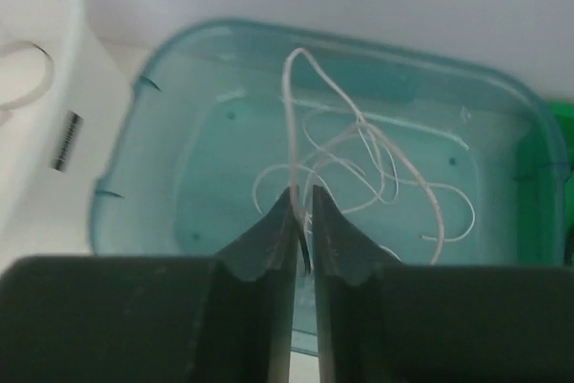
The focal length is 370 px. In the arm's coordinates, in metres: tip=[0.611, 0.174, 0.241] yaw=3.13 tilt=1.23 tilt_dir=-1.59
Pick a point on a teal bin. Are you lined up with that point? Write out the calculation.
Teal bin: pixel (134, 202)
Spot straight below the gripper: (302, 256)
Offset right in the picture ≈ -0.140 m
Offset up in the picture ≈ 0.038 m
Picture right, in the arm's axes = (cos(yaw), sin(yaw)) = (cos(3.13), sin(3.13)) = (-1.000, 0.012)
Picture up, in the arm's axes = (-sin(yaw), cos(yaw)) = (-0.012, -1.000)
Move = offset right × picture right + offset up × picture up = -0.140 × (-1.000, 0.012) + 0.038 × (-0.012, -1.000) = (0.140, -0.040) m
New position = tip + move = (0.611, 0.174) + (0.140, -0.040) = (0.751, 0.134) m
Length of the move = √(0.140² + (-0.040)²) = 0.146 m
Lined up (within 0.02 m)? 0.146 ≥ 0.02, so no
